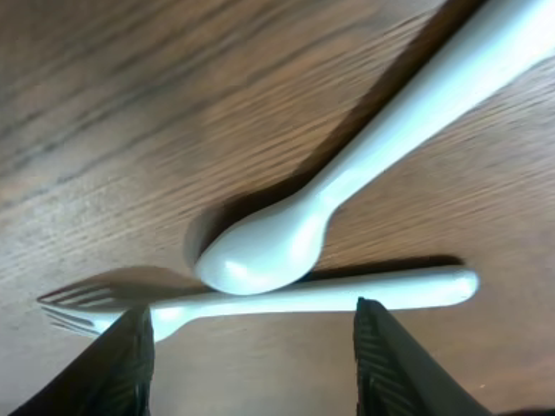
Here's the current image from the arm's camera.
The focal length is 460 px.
<question>Suppose the handle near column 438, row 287 gets flicked horizontally so it crosses the whole picture before leaving. Does it go left or right?
A) left B) right</question>
<answer>A) left</answer>
<question>From the camera's view, to sweep the handle away from the gripper, do you sweep to the left?
A) yes B) no</question>
<answer>B) no</answer>
